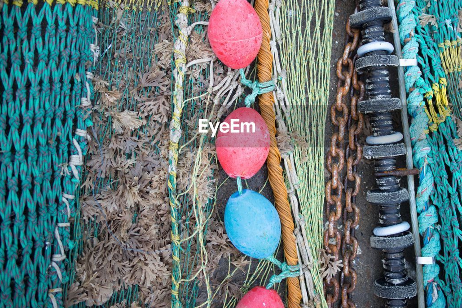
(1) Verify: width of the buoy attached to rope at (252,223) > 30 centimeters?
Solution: No.
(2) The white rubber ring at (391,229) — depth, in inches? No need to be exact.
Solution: Roughly 48 inches.
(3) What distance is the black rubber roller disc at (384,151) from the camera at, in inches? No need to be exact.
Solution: About 48 inches.
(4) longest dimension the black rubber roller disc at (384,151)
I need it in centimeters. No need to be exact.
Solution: Roughly 12 centimeters at its longest.
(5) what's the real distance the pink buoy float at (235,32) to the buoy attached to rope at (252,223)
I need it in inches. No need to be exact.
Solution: roughly 20 inches
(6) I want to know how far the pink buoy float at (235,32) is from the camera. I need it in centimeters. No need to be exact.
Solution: Maybe 112 centimeters.
